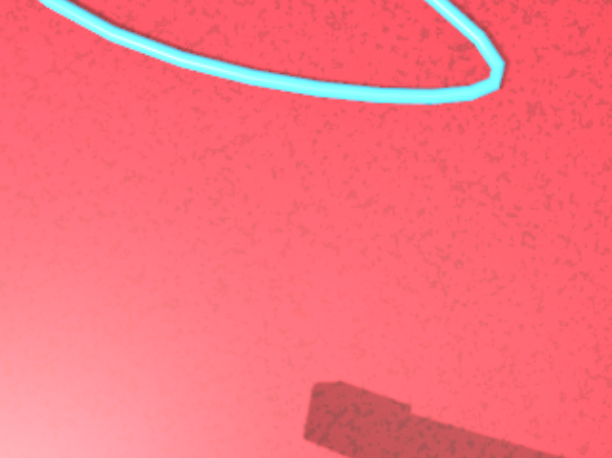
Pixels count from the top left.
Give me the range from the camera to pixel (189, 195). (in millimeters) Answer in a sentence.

The camera is 209 millimetres from pixel (189, 195).

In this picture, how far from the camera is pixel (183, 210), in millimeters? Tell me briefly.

Roughly 208 millimetres from the viewpoint.

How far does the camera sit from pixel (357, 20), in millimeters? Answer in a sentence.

I'd say 212 millimetres.

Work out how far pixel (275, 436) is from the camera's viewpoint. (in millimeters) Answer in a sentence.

Its depth is about 202 millimetres.

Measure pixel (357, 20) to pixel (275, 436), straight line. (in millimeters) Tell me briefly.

Roughly 102 millimetres in a straight line.

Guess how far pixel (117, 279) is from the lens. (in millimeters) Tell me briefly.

Roughly 207 millimetres.

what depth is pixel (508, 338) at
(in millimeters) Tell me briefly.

Looks like 202 millimetres.

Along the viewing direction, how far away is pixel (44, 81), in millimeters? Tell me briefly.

Roughly 212 millimetres from the viewpoint.

